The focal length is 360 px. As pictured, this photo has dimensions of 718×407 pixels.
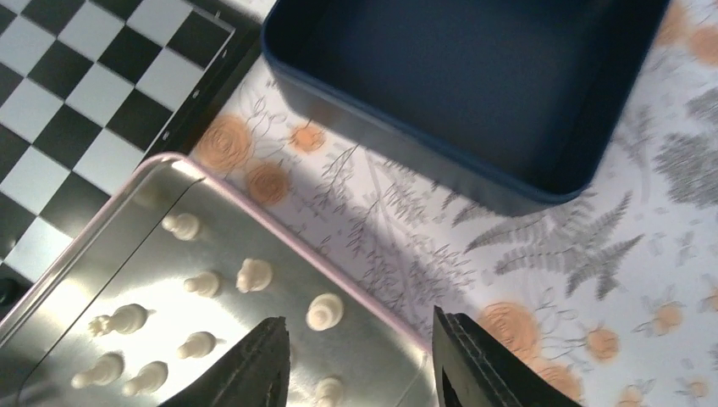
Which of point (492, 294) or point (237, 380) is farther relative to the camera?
point (492, 294)

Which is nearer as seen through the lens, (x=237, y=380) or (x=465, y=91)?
(x=237, y=380)

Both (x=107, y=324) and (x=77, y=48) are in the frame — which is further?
(x=77, y=48)

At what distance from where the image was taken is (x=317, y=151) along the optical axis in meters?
0.24

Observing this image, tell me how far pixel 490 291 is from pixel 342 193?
10.9cm

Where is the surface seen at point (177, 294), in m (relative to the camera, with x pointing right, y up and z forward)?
(-0.111, -0.053, 0.218)

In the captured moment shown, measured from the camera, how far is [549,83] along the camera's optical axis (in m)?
0.24

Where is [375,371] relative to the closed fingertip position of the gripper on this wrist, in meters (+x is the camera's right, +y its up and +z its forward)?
(0.007, -0.062, 0.116)

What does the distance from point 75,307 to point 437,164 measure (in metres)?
0.23

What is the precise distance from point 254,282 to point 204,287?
31 millimetres

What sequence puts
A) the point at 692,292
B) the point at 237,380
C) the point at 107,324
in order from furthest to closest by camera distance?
the point at 692,292 > the point at 107,324 > the point at 237,380

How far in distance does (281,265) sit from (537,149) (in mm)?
177

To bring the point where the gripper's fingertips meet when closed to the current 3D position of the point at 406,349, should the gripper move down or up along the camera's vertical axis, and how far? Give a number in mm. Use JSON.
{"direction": "down", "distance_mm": 50}

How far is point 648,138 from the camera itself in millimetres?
234

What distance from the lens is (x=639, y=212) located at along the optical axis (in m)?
0.23

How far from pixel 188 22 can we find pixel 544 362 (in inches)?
12.07

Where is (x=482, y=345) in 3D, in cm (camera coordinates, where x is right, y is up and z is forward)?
(2.4, -2.8, 7.3)

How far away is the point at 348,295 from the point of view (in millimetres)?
218

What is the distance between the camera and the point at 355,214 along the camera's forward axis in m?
0.23

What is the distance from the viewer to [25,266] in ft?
0.69

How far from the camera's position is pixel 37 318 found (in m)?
0.21

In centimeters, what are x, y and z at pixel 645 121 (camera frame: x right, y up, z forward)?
(18.7, 5.6, 23.6)

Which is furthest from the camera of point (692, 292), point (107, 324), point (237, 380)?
point (692, 292)

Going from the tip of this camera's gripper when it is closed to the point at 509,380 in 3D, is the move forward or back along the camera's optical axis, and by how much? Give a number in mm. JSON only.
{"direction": "back", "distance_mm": 35}

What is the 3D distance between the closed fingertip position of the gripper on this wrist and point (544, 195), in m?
0.12

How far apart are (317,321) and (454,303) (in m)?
0.08

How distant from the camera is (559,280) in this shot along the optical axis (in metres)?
0.22
